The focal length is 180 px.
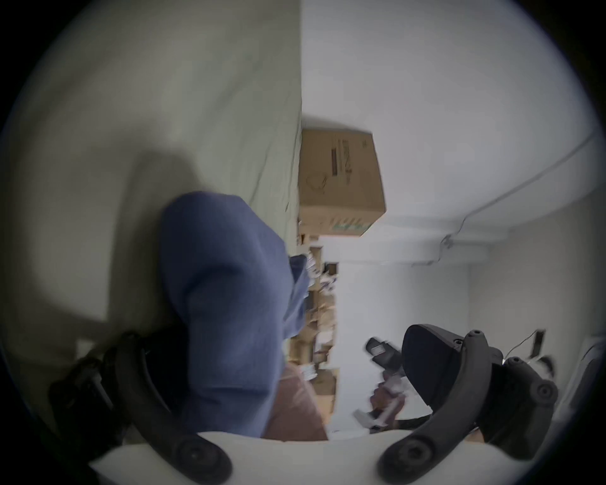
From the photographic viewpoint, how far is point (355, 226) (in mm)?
1136

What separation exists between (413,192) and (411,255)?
1.48 metres

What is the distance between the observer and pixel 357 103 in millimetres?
830

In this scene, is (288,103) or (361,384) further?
(361,384)

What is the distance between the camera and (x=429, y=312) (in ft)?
8.72

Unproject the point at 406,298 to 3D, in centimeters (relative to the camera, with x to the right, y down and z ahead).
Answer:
(183.3, 98.2, 274.3)

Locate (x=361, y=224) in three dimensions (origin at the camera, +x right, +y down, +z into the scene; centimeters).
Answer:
(37.1, -11.7, 110.2)

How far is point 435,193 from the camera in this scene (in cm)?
174.8

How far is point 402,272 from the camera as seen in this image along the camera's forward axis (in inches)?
112.29

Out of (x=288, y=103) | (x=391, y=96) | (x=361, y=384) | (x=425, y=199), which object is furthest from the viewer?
(x=361, y=384)

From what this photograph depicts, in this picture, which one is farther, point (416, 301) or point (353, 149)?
point (416, 301)

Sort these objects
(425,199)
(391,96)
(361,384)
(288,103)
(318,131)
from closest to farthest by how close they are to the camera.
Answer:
(288,103), (391,96), (318,131), (425,199), (361,384)

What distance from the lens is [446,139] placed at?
929 mm

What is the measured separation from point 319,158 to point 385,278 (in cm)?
254.4

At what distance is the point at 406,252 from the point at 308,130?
273.5cm

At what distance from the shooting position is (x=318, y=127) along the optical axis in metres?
1.01

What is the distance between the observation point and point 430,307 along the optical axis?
267.5 centimetres

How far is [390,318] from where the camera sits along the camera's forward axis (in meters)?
2.68

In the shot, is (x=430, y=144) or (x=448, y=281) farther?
(x=448, y=281)

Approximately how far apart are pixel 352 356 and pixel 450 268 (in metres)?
2.58

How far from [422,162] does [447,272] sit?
270.0 cm

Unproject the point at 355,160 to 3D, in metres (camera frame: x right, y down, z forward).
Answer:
(0.304, -0.483, 0.955)

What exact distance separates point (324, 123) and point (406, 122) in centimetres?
56.2
